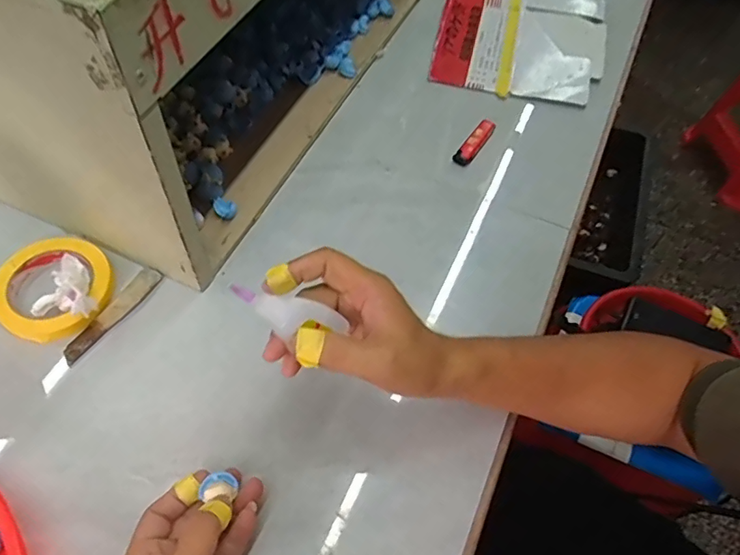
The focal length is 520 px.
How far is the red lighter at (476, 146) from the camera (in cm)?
63.0
